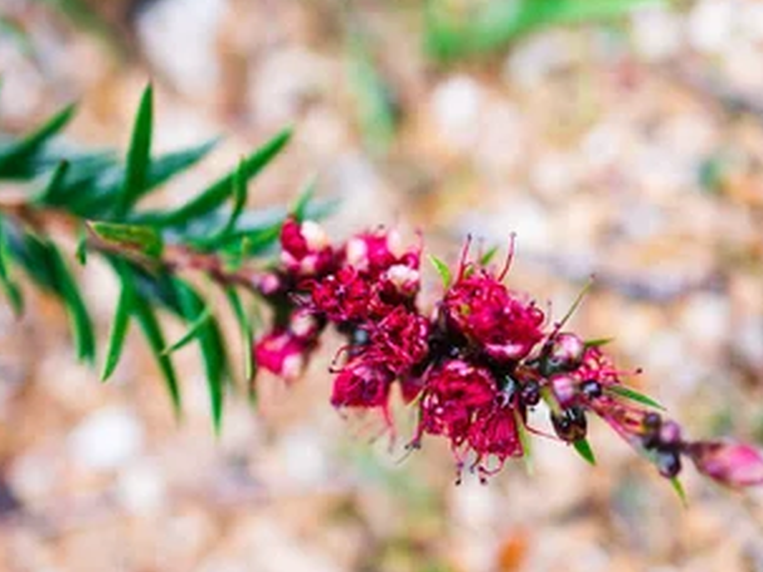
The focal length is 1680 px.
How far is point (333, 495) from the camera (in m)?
0.404
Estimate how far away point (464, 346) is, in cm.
25.2
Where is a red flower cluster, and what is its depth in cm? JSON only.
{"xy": [462, 356], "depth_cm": 25.1}
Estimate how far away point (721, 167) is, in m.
0.405
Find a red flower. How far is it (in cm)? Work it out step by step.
Pixel: (492, 316)
Edges: (454, 288), (535, 346)
Size in the image = sqrt((535 - 454)^2 + (346 - 288)^2) = 100 px
Actual size ≈ 1.4 cm
Distance = focal length * actual size / size in the image = 1680 * 1.4 / 100 = 23.5 cm
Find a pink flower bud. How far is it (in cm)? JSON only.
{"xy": [736, 462], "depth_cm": 23.8}
